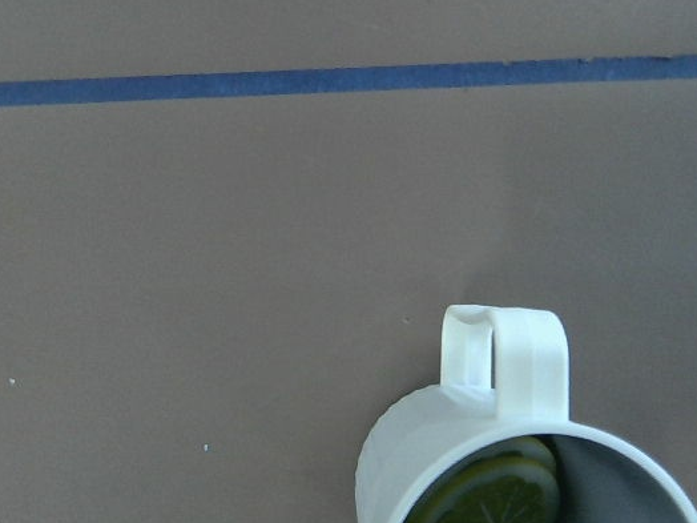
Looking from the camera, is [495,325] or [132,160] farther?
[132,160]

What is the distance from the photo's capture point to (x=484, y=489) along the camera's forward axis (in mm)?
194

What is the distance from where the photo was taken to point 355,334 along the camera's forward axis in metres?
0.243

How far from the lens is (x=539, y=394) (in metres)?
0.199

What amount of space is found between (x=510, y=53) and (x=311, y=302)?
12.8 centimetres

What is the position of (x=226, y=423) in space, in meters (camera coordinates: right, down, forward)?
(-0.047, 0.063, 0.239)

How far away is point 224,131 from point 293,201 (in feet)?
0.130

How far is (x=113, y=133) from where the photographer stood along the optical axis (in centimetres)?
24.3

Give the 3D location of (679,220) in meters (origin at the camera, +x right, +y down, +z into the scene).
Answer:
(0.132, -0.017, 0.250)

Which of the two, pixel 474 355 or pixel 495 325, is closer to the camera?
pixel 495 325

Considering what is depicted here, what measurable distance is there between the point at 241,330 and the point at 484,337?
9.3 cm

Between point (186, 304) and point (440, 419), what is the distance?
0.348 ft

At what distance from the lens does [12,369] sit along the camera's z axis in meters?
0.237

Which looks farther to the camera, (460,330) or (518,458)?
(460,330)

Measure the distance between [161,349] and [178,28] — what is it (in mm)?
128

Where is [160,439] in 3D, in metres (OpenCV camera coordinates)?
(-0.073, 0.069, 0.238)

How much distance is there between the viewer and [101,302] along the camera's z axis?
23.9cm

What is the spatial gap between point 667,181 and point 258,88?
0.168 m

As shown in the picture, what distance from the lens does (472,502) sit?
193 mm

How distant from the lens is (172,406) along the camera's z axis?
0.238 meters

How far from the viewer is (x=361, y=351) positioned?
0.242m
